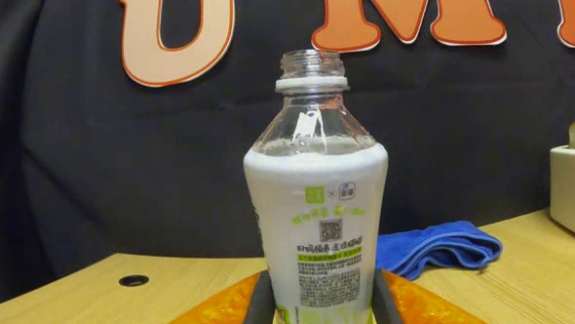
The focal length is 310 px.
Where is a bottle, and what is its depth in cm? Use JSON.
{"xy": [317, 161], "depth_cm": 9.5}
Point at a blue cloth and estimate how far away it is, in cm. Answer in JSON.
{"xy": [451, 244], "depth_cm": 36.7}
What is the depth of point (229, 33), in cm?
48.9
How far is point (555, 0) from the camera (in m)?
0.44
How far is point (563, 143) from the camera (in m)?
0.46
